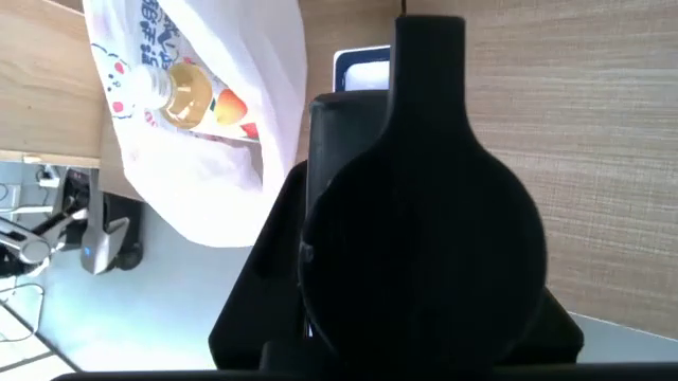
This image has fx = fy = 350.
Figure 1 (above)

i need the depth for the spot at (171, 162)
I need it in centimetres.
38.3 cm or so.
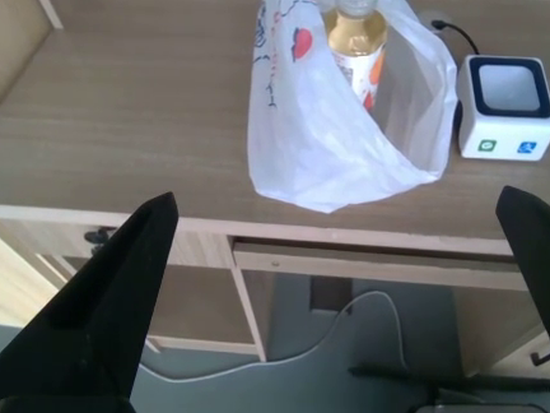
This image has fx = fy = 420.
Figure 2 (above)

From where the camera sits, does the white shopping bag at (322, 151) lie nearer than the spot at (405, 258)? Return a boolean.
True
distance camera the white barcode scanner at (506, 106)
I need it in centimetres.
Close to 44.8 cm.
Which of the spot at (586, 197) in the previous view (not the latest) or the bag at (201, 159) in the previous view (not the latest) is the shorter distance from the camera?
Should be the spot at (586, 197) in the previous view (not the latest).
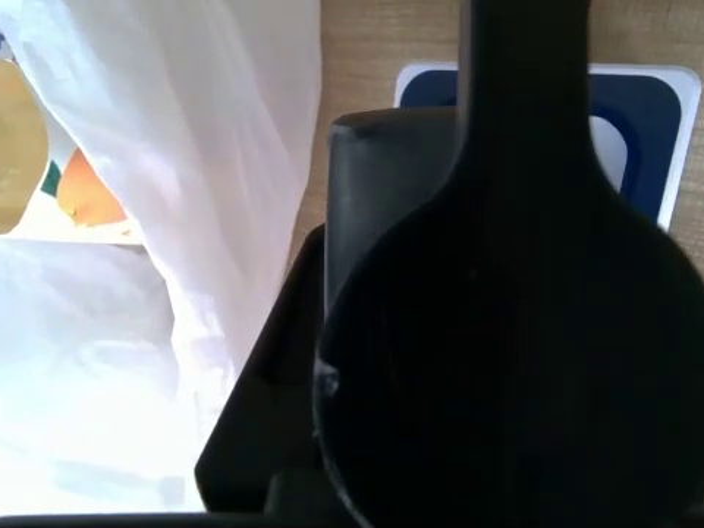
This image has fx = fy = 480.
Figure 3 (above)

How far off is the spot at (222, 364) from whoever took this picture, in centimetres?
18.8 cm or so.
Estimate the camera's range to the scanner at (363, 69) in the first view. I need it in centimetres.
Maybe 32.5 cm.
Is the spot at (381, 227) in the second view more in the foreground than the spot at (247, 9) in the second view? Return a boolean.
True
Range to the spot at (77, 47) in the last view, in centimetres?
Approximately 15.5 cm.
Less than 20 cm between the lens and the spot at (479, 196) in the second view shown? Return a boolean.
False
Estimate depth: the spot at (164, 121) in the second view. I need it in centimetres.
That's 52.6 cm.
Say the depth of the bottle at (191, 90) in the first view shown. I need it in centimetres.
34.4 cm or so.
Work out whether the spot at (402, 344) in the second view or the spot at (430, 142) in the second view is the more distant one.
The spot at (402, 344) in the second view is further away.
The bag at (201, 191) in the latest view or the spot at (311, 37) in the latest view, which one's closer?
The bag at (201, 191) in the latest view is closer to the camera.
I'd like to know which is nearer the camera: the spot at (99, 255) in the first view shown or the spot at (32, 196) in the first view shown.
The spot at (99, 255) in the first view shown sits closer.
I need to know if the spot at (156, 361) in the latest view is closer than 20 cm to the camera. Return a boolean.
False
